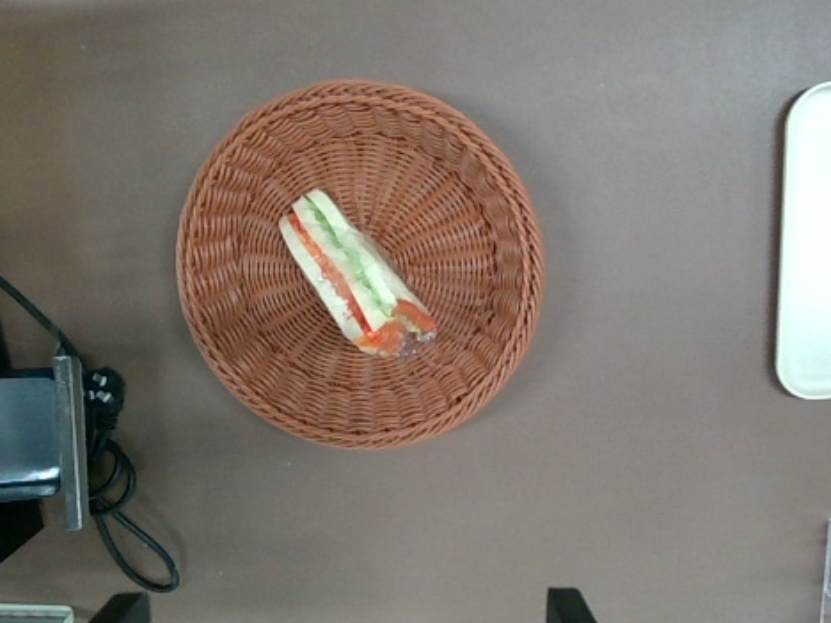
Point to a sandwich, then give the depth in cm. (x=356, y=276), 52.5 cm
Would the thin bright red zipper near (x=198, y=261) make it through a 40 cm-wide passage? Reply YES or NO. thin bright red zipper not found
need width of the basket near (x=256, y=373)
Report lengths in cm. 29.0
